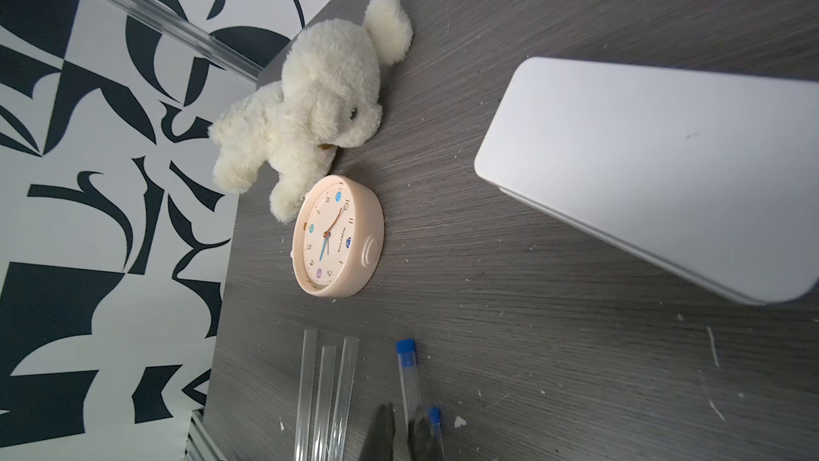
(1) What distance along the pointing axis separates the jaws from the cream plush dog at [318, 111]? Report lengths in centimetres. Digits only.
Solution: 23.9
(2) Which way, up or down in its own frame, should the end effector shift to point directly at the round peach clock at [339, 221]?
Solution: down
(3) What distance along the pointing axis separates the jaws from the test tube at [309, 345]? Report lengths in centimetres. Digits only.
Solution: 21.7
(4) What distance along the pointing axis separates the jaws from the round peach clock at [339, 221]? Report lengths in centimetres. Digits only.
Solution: 22.4
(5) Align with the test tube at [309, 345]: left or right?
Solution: left
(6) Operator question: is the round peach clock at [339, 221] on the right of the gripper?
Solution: No
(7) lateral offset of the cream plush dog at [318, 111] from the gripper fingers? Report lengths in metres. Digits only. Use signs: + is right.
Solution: -0.090
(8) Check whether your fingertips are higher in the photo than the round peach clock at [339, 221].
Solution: No
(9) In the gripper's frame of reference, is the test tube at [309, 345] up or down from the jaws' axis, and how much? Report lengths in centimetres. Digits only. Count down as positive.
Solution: 17.6
